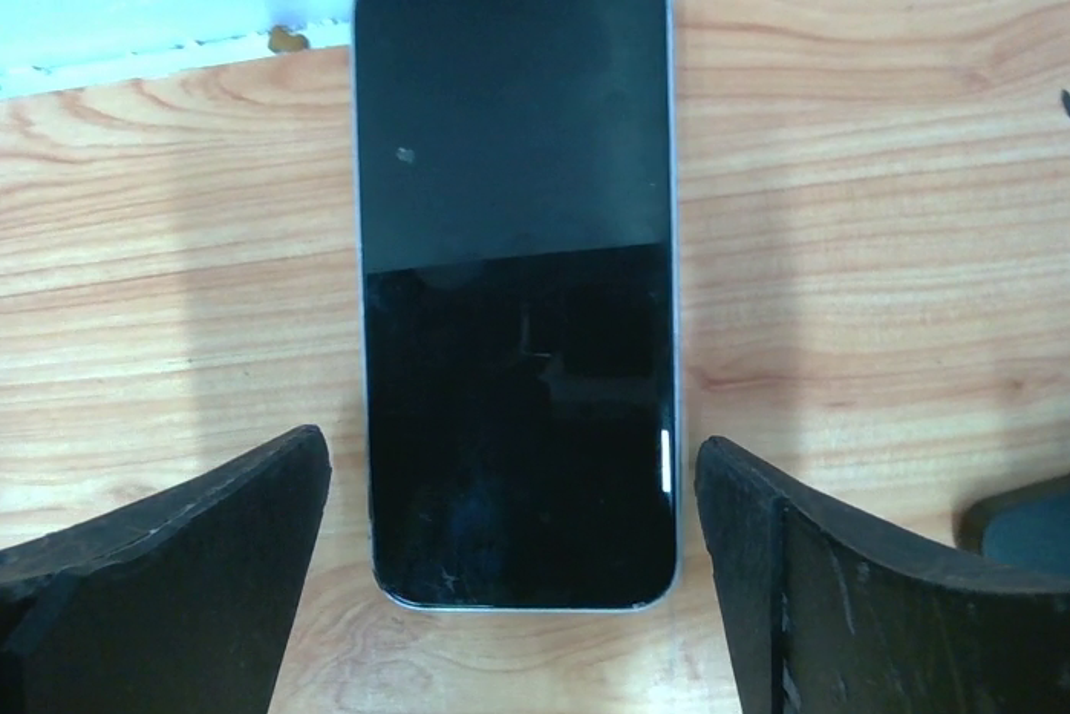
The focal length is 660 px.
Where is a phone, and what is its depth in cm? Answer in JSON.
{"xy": [516, 183], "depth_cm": 14.8}
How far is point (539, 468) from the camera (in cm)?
15.0
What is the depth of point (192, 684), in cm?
9.3
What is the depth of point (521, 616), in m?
0.157
